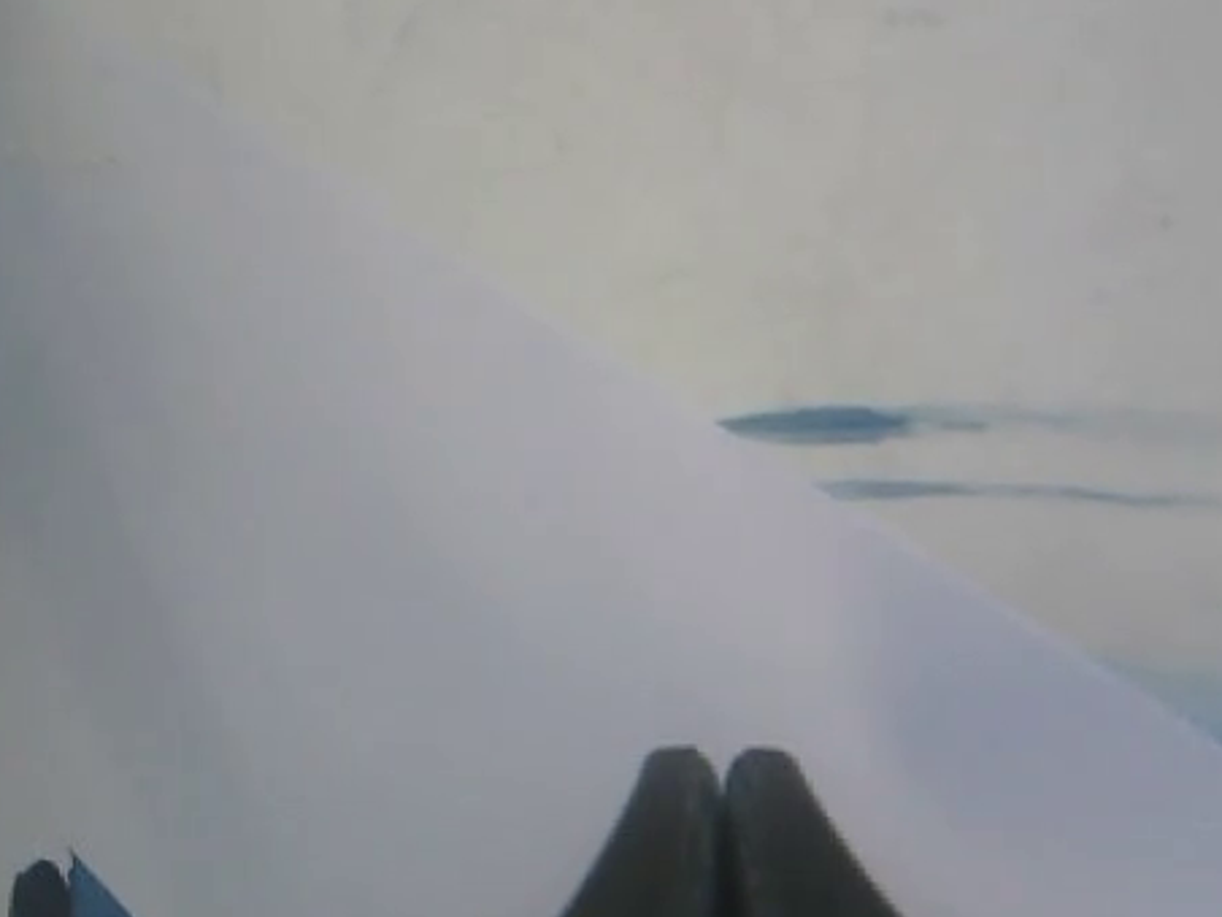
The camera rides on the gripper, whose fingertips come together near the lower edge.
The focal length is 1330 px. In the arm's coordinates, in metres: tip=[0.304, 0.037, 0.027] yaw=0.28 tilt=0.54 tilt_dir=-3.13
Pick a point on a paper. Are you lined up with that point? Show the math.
Paper: at (309, 591)
Spot straight below the gripper: (783, 807)
Offset right in the image ≈ -0.063 m
Offset up in the image ≈ 0.012 m
Image right, in the arm's axes = (cos(yaw), sin(yaw)) = (cos(0.28), sin(0.28)) = (0.961, 0.276)
Image up, in the arm's axes = (-sin(yaw), cos(yaw)) = (-0.276, 0.961)
Move = offset right * image right + offset up * image up = -0.063 * (0.961, 0.276) + 0.012 * (-0.276, 0.961) = (-0.064, -0.006) m
Target = tip + move = (0.304, 0.037) + (-0.064, -0.006) = (0.240, 0.031) m
Distance to move = sqrt((-0.064)^2 + (-0.006)^2) = 0.064 m
Lined up (within 0.02 m)? 0.064 >= 0.02, so no
